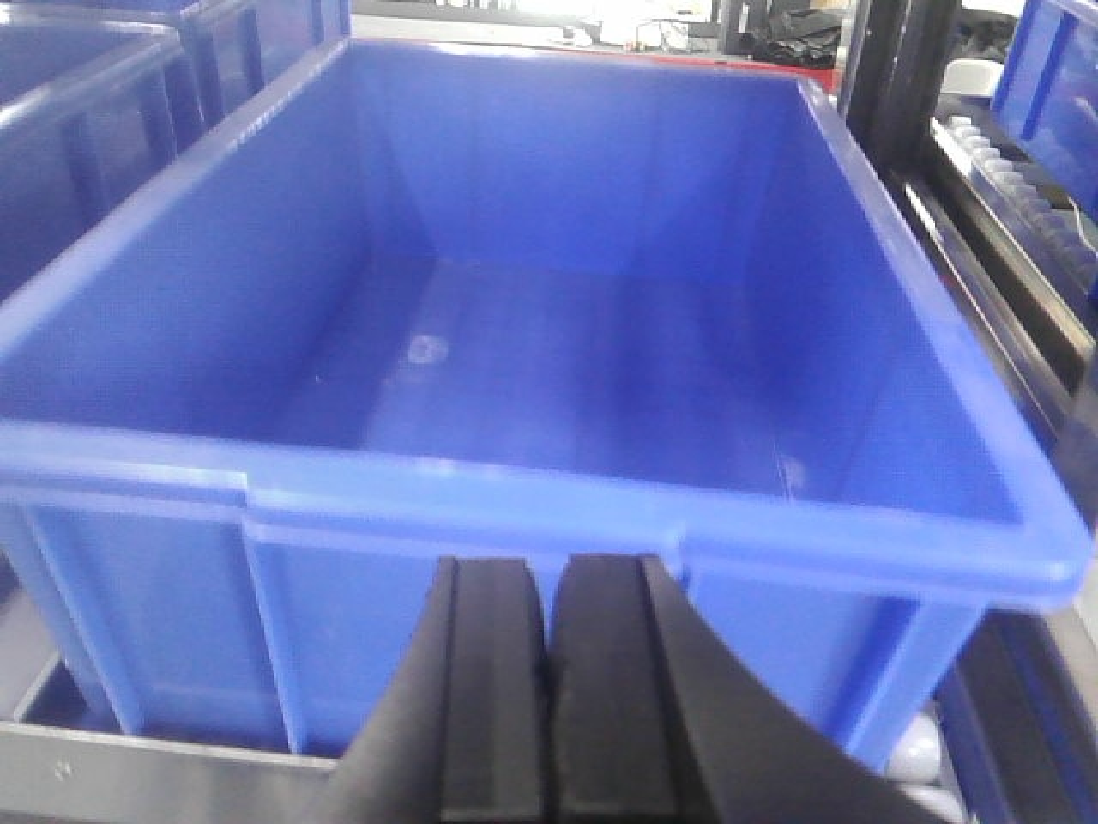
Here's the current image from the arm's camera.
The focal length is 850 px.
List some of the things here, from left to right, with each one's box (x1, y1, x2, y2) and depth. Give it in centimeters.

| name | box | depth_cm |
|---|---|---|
| blue plastic bin | [0, 43, 1089, 766] | 63.3 |
| blue plastic bin | [0, 5, 202, 300] | 53.0 |
| blue plastic bin | [992, 0, 1098, 220] | 92.8 |

